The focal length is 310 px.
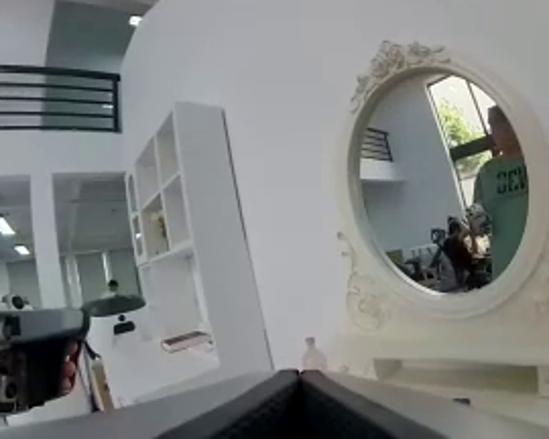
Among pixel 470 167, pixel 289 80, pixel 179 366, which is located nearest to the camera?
pixel 470 167

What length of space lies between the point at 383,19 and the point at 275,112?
53.3 cm

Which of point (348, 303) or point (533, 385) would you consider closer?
point (533, 385)

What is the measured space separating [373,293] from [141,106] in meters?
2.706

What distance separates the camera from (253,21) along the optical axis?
124.1 centimetres

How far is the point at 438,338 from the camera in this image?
0.686 meters

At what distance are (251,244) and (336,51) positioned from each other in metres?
0.859

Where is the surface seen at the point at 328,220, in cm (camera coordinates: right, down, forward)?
(17.6, 0.3, 98.9)

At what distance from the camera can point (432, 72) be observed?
0.665 meters

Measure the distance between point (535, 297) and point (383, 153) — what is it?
0.536 metres

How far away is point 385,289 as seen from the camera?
0.797 m

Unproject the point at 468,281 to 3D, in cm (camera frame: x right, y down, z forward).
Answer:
(47.5, 15.2, 66.0)

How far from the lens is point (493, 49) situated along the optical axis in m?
0.529

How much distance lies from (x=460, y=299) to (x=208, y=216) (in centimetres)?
101.5

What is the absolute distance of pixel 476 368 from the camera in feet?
1.893

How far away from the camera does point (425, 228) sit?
2.457 feet

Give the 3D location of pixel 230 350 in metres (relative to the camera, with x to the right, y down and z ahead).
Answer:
(-0.186, 0.545, 1.210)

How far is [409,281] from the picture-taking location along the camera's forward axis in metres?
0.782

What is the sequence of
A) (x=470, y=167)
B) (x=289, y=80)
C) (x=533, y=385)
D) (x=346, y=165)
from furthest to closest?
(x=289, y=80), (x=346, y=165), (x=470, y=167), (x=533, y=385)

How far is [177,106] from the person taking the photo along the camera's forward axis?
1.362 meters

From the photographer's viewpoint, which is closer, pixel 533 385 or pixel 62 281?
pixel 533 385

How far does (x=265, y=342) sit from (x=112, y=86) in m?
3.754

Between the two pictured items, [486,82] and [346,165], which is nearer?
[486,82]
